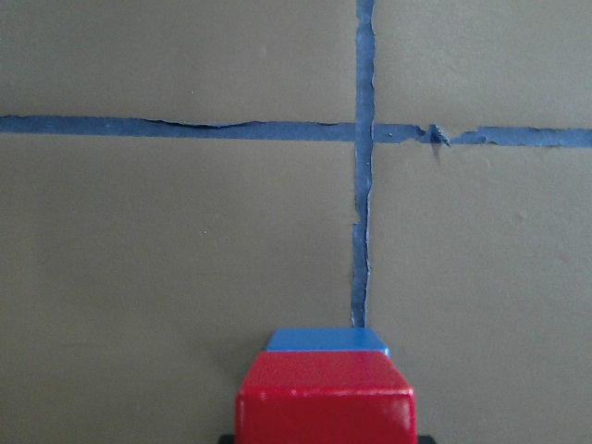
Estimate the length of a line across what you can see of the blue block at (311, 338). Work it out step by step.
Real size ≈ 4.9 cm
Edges: (272, 337), (383, 342)
Apparent size = √((383 - 272)² + (342 - 337)²) = 111 px
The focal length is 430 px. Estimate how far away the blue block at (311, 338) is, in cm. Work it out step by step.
Depth = focal length × real size / apparent size = 430 × 4.9 / 111 = 19.0 cm
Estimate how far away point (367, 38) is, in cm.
22.7
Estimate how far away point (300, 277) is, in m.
0.22
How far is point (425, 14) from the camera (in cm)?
22.7
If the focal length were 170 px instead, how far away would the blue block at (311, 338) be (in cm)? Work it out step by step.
Depth = focal length × real size / apparent size = 170 × 4.9 / 111 = 7.5 cm
